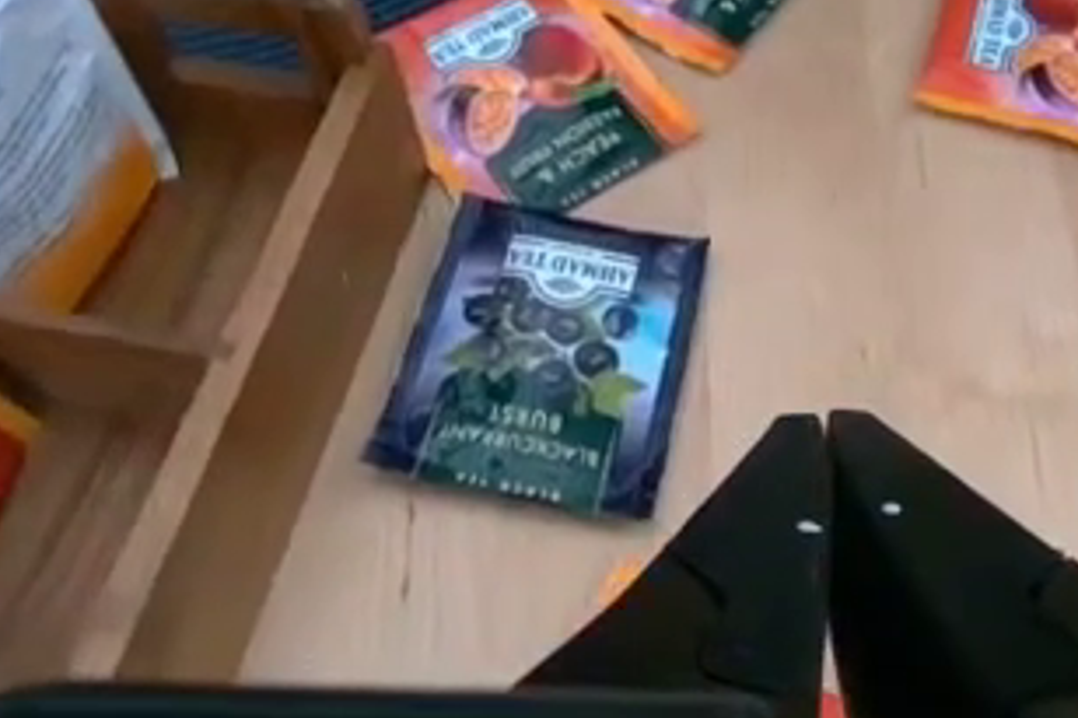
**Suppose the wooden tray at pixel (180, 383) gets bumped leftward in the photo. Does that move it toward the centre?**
no

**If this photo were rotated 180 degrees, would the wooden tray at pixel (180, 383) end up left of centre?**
no

